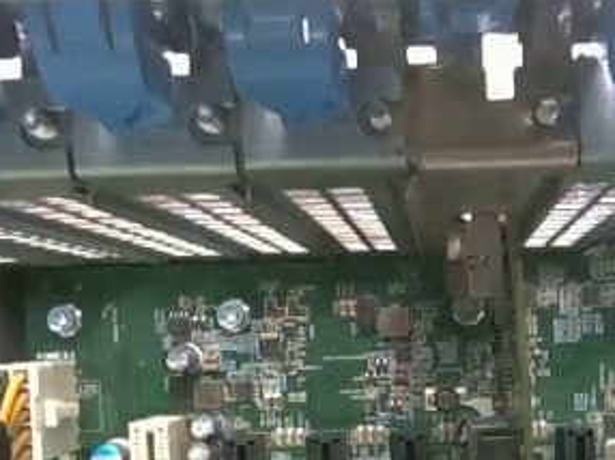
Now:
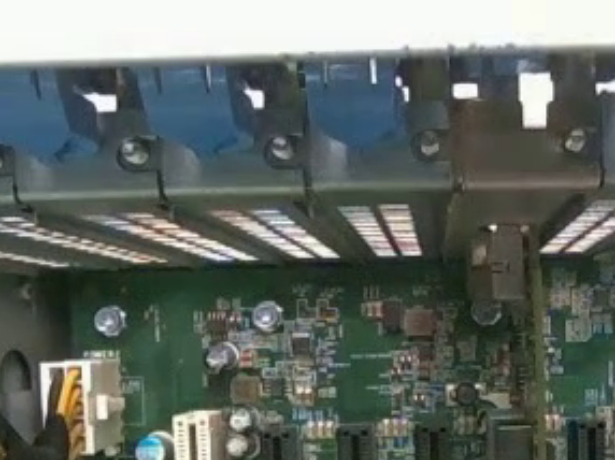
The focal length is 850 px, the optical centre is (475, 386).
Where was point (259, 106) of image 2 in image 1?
[182, 72]
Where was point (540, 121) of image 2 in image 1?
[507, 90]
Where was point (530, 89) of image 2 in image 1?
[495, 53]
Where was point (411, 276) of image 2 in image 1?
[386, 272]
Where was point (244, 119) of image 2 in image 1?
[159, 86]
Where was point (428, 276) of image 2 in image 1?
[405, 272]
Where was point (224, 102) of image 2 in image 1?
[132, 65]
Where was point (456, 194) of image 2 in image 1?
[415, 176]
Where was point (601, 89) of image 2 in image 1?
[577, 53]
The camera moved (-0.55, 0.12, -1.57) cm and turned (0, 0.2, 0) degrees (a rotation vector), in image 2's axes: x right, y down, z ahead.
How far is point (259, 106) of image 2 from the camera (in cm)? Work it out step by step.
Same point in image 1: (182, 72)
Lens distortion: small
With the camera's turn undone = (182, 72) rotated by (0, -0.2, 0) degrees = (179, 72)
Shift in x = 179 - 259 = -80 px
Pixels from centre = 179 - 475 = -296 px
Depth = (focal length · move right - pixels from centre · move ahead) / shift = (850 · (-0.55) - (-296) · (-1.57)) / (-80) = (-467.5 - 464.72) / (-80) = -932.22 / (-80) = 11.7 cm
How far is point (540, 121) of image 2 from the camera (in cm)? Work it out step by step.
Same point in image 1: (507, 90)
Lens distortion: small
With the camera's turn undone = (507, 90) rotated by (0, -0.2, 0) degrees = (504, 90)
Shift in x = 504 - 540 = -36 px
Pixels from centre = 504 - 475 = 29 px
Depth = (focal length · move right - pixels from centre · move ahead) / shift = (850 · (-0.55) - 29 · (-1.57)) / (-36) = (-467.5 - (-45.53)) / (-36) = -421.97 / (-36) = 11.7 cm
